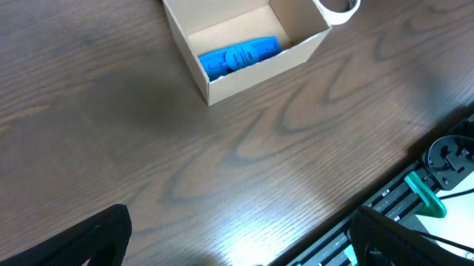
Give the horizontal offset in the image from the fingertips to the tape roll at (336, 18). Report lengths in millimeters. 174 mm to the right
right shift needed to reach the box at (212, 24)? Nope
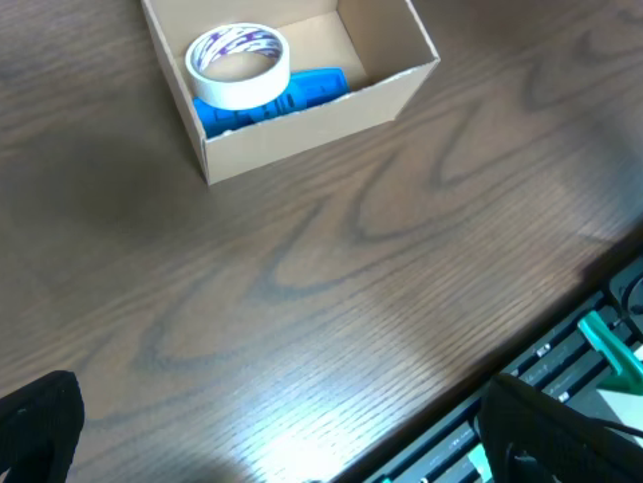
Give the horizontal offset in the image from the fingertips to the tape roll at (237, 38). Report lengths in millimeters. 39 mm to the left
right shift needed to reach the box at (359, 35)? Yep
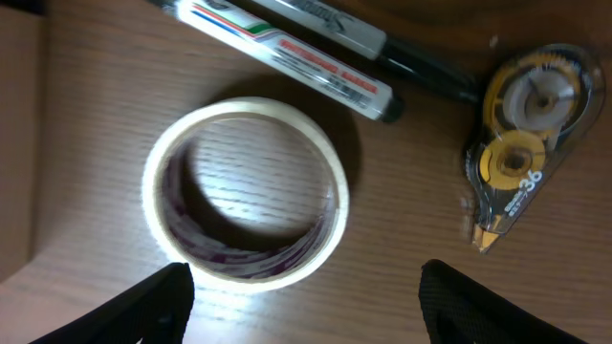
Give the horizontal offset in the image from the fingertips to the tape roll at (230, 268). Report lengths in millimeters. 36 mm to the left
